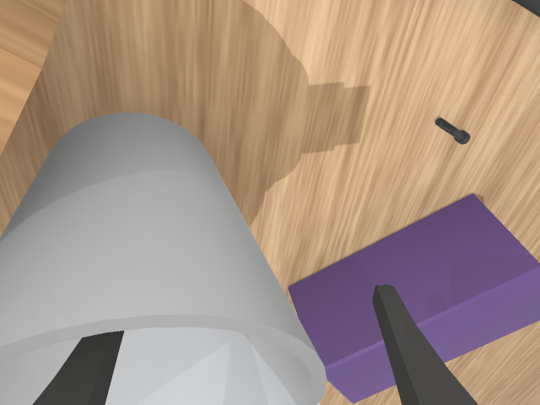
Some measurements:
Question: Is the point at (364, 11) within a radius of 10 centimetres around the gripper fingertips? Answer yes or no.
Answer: yes

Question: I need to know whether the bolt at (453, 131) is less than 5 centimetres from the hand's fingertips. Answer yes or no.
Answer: no

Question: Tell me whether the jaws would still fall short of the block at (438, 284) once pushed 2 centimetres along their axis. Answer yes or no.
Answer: yes

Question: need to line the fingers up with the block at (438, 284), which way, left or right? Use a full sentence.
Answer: With the gripper as reference, the block at (438, 284) sits to the right.

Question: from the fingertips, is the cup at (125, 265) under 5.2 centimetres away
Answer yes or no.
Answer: yes

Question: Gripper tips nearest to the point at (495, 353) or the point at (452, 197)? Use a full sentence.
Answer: Comparing distances from the fingertips to the point at (495, 353) and to the point at (452, 197), the shorter one belongs to the point at (452, 197).

